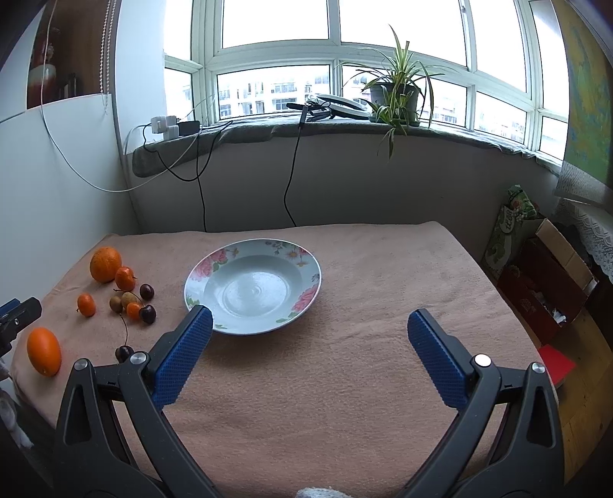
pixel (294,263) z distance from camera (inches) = 13
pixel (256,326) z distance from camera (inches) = 9
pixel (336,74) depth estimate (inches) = 41
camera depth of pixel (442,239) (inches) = 16
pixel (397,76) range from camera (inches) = 18
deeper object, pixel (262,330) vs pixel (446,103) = pixel (446,103)
